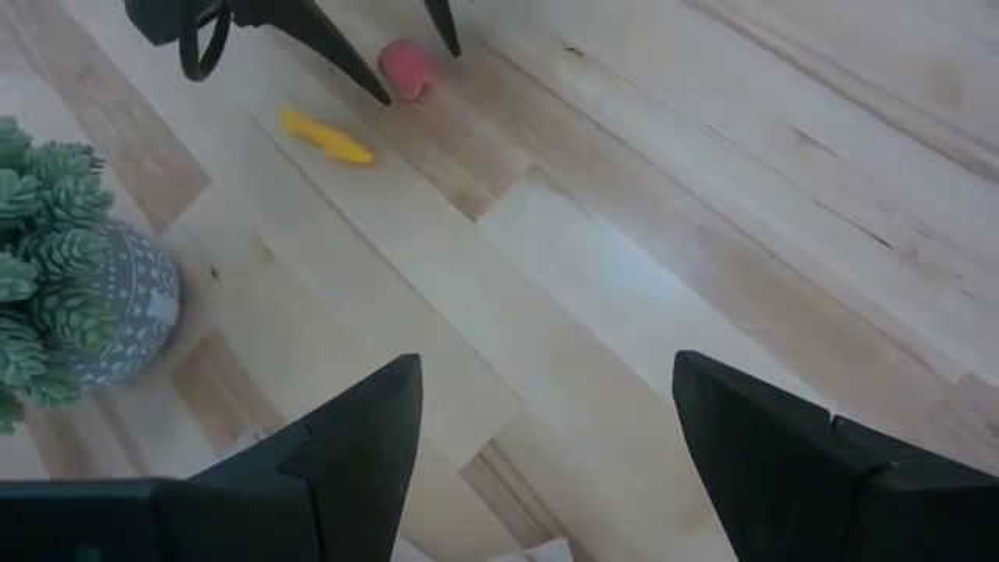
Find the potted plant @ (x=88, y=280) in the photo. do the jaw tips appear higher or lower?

Lower.

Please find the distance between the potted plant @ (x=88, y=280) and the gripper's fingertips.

22.4cm.

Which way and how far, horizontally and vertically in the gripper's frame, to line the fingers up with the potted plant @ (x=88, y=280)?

19.3cm left; 2.0cm down.

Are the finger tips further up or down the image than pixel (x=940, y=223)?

Down.

